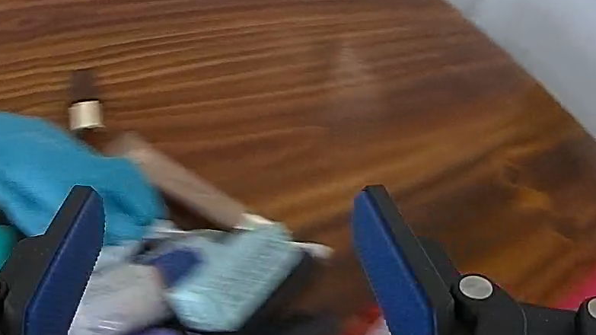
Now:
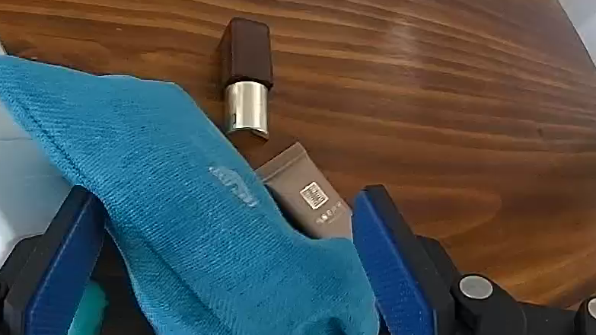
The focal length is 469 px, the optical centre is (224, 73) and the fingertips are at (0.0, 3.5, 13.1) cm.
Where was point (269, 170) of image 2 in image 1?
[113, 148]
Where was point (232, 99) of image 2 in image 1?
[72, 114]
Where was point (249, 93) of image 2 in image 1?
[85, 108]
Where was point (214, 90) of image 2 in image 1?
[66, 116]
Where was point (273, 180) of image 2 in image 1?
[112, 153]
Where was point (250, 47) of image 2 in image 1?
[82, 81]
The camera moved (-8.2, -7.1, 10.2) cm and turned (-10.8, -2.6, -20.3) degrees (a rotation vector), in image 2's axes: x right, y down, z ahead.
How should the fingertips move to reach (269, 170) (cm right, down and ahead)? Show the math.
In image 1: (113, 148)
Lens distortion: small
Corrected for the turn = (113, 148) rotated by (10.8, 2.6, 20.3) degrees = (132, 22)
Parallax in y = 22 - 170 = -148 px
Pixels from centre = 22 - 73 = -51 px
Depth = (focal length * move down - pixels from centre * move ahead) / parallax = (469 * (-7.1) - (-51) * 10.2) / (-148) = (-3329.9 - (-520.2)) / (-148) = -2809.7 / (-148) = 19.0 cm
Right of the camera = (x - centre x) * depth / focal length = (269 - 224) * 19.0 / 469 = 1.8 cm
Down from the camera = (y - centre y) * depth / focal length = (170 - 73) * 19.0 / 469 = 3.9 cm
Offset = (right, down, depth) - fingertips = (1.8, 3.9, 19.0) - (0.0, 3.5, 13.1) = (1.8, 0.4, 5.9) cm
If I closed now, would that point be between the fingertips? no
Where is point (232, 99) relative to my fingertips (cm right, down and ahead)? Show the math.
In image 1: (72, 114)
Lens distortion: small
Corrected for the turn = (72, 114) rotated by (10.8, 2.6, 20.3) degrees = (104, -24)
Parallax in x = 104 - 232 = -128 px
Pixels from centre = 104 - 224 = -120 px
Depth = (focal length * move right - pixels from centre * move ahead) / parallax = (469 * (-8.2) - (-120) * 10.2) / (-128) = (-3845.8 - (-1224)) / (-128) = -2621.8 / (-128) = 20.5 cm
Right of the camera = (x - centre x) * depth / focal length = (232 - 224) * 20.5 / 469 = 0.3 cm
Down from the camera = (y - centre y) * depth / focal length = (99 - 73) * 20.5 / 469 = 1.1 cm
Offset = (right, down, depth) - fingertips = (0.3, 1.1, 20.5) - (0.0, 3.5, 13.1) = (0.3, -2.4, 7.4) cm
If I closed now, would that point be between the fingertips? no
